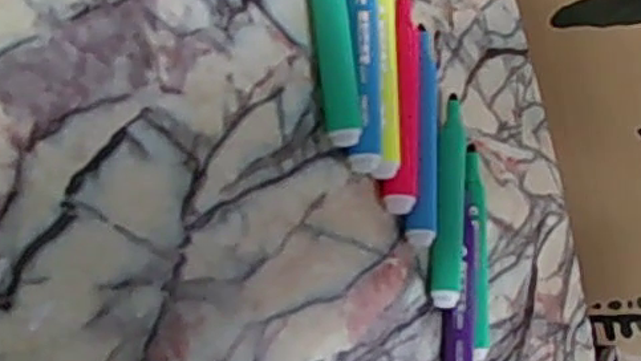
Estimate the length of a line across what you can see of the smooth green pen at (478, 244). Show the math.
Physical span ≈ 11.9 cm
Endpoints: (474, 147), (484, 355)
Span in the image = sqrt((484 - 474)^2 + (355 - 147)^2) = 208 px
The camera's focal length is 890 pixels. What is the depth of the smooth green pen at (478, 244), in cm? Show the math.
Distance = focal length * physical span / span in the image = 890 * 11.9 / 208 = 50.9 cm
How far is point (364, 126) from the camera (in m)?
0.396
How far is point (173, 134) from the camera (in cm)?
30.8
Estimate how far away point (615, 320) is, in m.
0.743
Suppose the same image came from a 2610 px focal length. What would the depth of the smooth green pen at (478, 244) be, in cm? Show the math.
Distance = focal length * physical span / span in the image = 2610 * 11.9 / 208 = 149.3 cm
